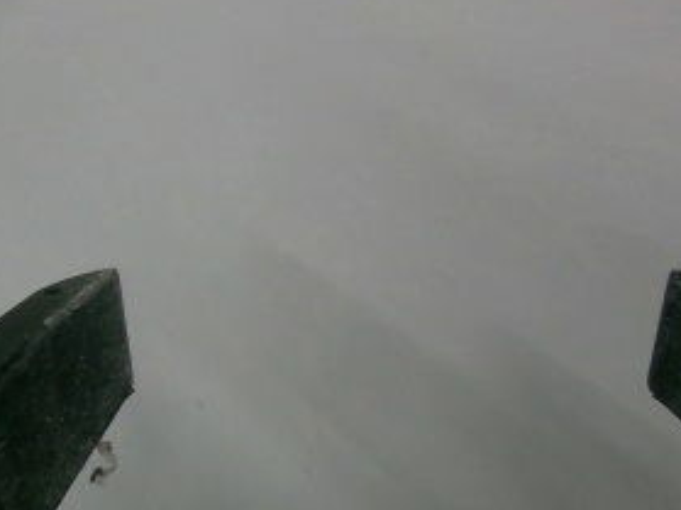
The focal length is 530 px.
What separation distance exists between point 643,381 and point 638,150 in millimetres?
62

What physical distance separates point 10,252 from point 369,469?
0.388 feet

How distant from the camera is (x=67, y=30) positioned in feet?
0.615

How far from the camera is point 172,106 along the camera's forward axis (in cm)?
16.7

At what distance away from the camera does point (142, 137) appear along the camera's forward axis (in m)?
0.163

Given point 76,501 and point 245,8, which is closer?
point 76,501

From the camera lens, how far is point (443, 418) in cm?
12.0

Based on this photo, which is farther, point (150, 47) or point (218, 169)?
point (150, 47)

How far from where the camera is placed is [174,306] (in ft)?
0.458

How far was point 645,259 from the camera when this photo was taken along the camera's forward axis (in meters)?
0.129

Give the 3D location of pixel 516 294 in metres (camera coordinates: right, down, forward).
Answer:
(0.043, 0.010, 0.129)

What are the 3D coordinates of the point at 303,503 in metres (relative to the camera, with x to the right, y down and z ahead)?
(-0.008, 0.055, 0.117)

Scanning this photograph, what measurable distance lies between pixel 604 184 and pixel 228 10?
13.3 centimetres

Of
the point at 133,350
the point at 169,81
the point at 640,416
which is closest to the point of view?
the point at 640,416

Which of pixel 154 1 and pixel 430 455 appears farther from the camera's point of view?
pixel 154 1

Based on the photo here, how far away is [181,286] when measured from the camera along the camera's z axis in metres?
0.142

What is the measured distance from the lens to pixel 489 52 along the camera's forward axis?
0.160 meters

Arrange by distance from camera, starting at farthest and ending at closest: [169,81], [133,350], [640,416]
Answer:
[169,81] > [133,350] > [640,416]

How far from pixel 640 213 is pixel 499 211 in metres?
0.035

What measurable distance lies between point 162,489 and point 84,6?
0.552ft

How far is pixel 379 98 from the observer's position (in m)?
0.158

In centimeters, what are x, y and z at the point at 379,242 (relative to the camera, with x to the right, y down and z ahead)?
(1.0, -0.3, 13.9)
